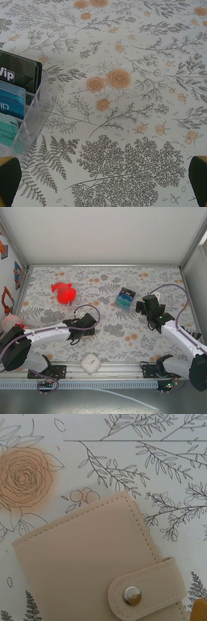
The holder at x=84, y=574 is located 20 mm from the end effector's fingertips.
